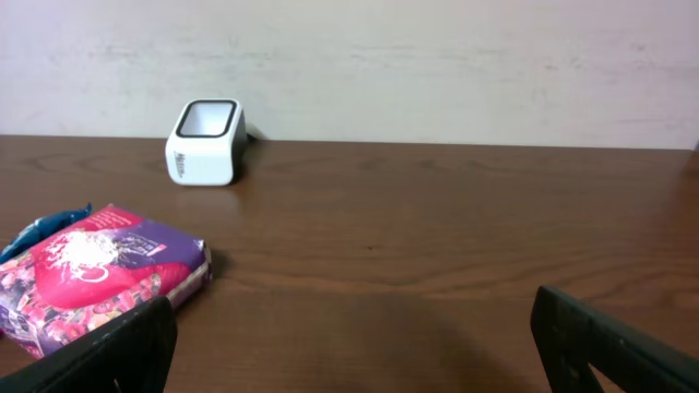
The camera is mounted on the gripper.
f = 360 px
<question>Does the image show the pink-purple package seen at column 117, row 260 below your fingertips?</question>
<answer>no</answer>
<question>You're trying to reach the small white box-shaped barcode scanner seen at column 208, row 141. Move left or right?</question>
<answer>left</answer>
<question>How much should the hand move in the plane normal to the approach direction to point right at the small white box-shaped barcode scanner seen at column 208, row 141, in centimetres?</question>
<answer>18.3 left, 5.7 down</answer>
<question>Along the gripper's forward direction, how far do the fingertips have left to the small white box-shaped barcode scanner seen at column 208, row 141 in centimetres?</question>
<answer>37.6</answer>
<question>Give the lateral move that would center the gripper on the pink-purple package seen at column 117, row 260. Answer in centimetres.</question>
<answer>17.4 left</answer>
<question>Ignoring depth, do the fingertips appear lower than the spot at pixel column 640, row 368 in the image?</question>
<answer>no</answer>
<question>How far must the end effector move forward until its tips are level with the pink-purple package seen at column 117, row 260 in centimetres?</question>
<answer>14.8</answer>
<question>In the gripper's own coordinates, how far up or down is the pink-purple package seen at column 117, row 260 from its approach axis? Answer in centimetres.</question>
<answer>8.4 down</answer>
